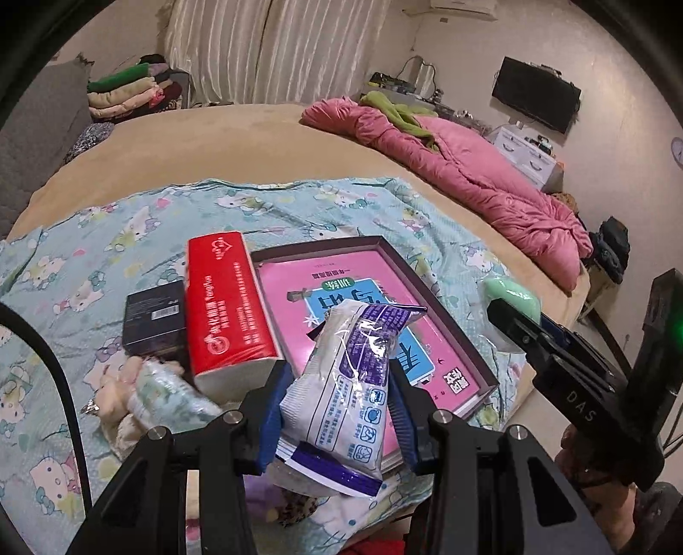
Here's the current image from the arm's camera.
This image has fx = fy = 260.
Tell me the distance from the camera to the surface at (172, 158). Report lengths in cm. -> 59.9
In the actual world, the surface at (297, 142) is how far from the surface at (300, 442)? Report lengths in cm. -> 94.7
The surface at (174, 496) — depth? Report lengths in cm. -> 4.3
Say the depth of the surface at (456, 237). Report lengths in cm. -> 55.7
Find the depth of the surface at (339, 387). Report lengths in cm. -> 9.7
